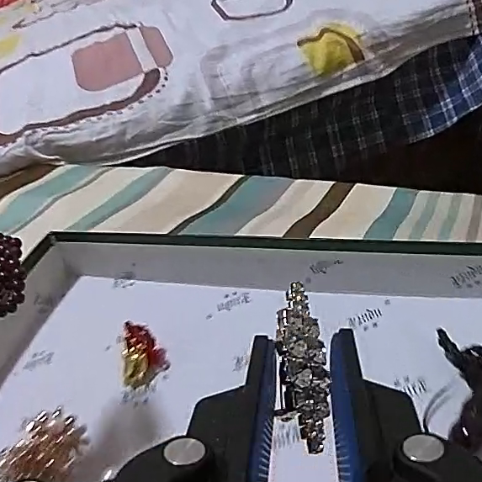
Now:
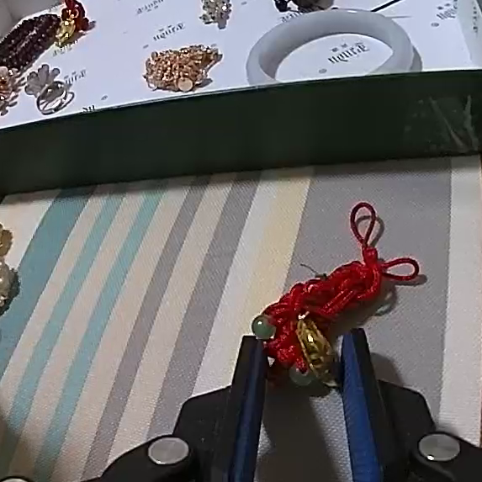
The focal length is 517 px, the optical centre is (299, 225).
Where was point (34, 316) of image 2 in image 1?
out of view
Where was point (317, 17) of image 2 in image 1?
out of view
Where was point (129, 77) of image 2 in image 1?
out of view
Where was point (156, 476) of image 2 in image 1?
on the gripper
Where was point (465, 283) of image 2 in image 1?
out of view
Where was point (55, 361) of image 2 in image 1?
out of view
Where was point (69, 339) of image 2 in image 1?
out of view
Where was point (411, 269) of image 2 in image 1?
out of view
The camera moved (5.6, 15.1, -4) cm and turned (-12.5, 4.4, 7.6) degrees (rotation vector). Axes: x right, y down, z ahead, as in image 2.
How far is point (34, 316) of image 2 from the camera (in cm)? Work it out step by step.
Match in image 1: out of view, so can't triangulate
Depth by eye ≈ 15.6 cm
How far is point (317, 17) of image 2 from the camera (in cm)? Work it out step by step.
Match in image 1: out of view, so can't triangulate
Depth by eye ≈ 22.1 cm
